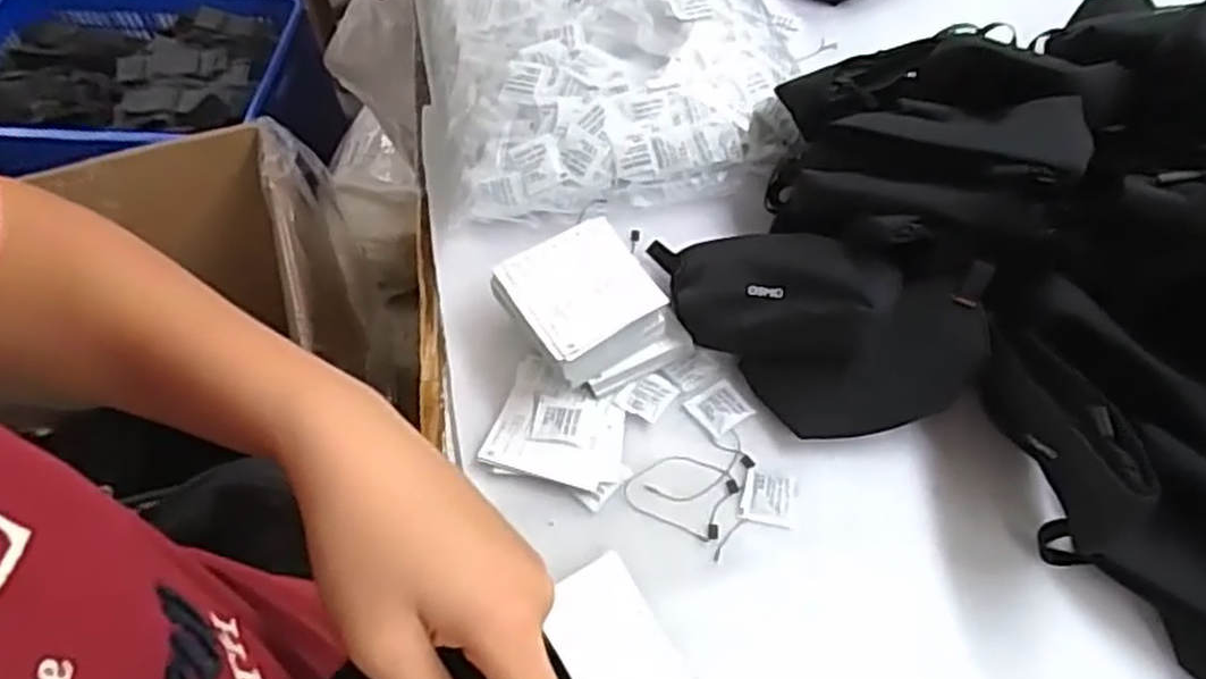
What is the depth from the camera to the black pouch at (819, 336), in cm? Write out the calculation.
Edge pixels: (674, 317), (987, 317)
Actual size across the view ≈ 23.8 cm
Apparent size = 987 - 674 = 313 px
Focal length ≈ 850 px
Depth = focal length * actual size / apparent size = 850 * 23.8 / 313 = 64.6 cm
